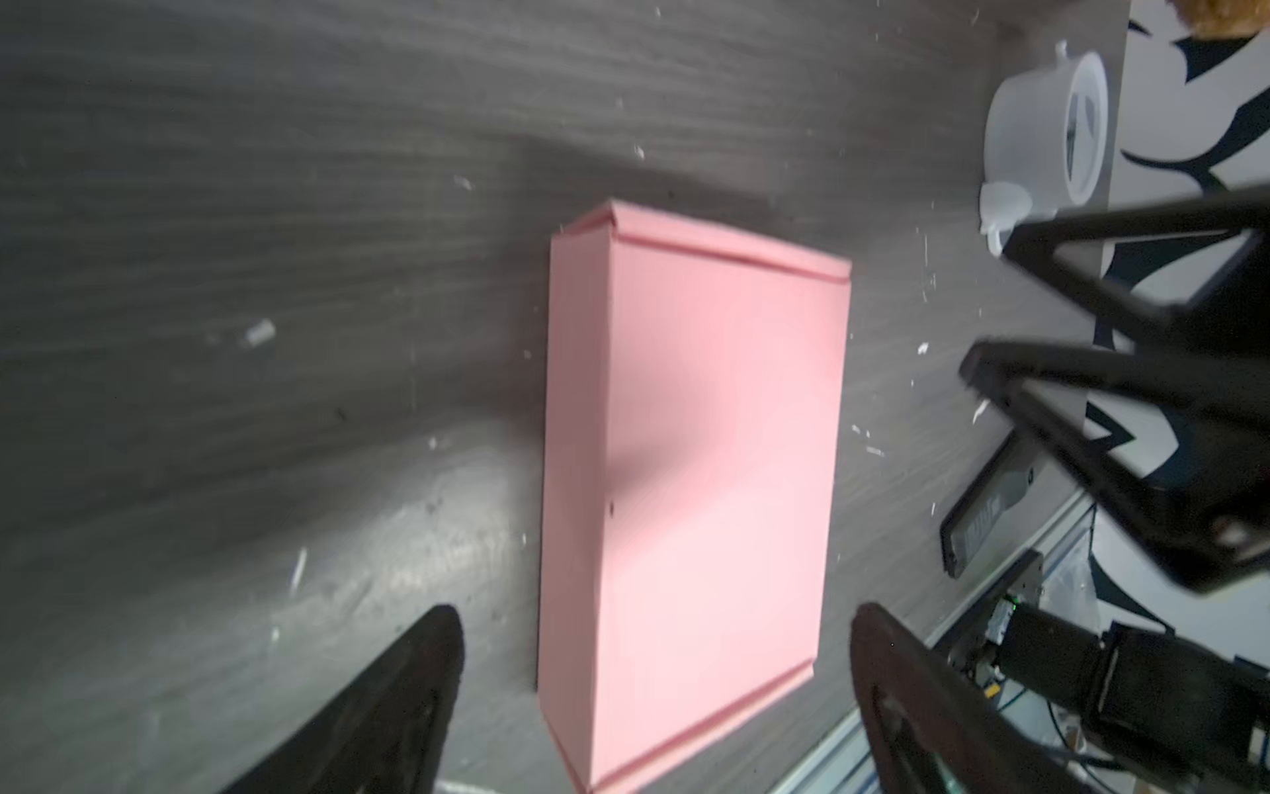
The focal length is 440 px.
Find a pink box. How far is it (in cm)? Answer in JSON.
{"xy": [698, 315], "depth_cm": 12.7}
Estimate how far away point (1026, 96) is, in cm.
28.0
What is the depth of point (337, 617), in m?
0.12
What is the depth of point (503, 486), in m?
0.14
